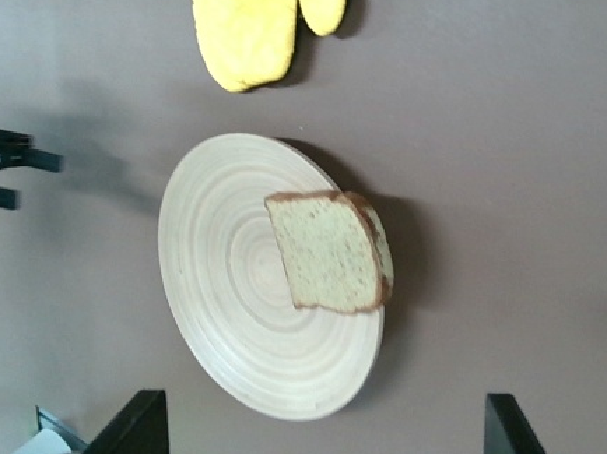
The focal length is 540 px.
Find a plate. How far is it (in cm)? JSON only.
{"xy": [290, 362], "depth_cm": 56.5}
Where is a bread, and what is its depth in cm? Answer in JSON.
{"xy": [330, 233], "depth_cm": 45.5}
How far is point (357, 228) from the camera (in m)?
0.428
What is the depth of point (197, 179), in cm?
56.6
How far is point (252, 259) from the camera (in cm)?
57.7
